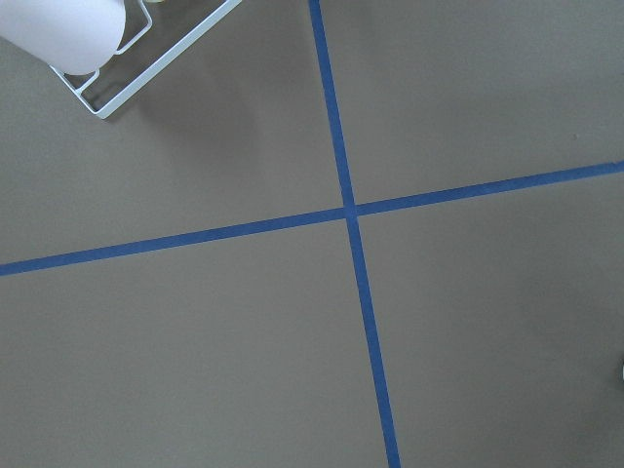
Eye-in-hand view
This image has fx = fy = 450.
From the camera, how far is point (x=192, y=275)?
The camera is 399 mm from point (x=192, y=275).
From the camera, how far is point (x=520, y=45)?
The camera is 404 mm from point (x=520, y=45).
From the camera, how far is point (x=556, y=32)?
The camera is 403 mm from point (x=556, y=32).
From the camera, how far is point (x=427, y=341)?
The camera is 390 mm from point (x=427, y=341).
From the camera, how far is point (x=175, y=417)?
The camera is 392 mm from point (x=175, y=417).
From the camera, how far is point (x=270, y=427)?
The camera is 389 mm from point (x=270, y=427).
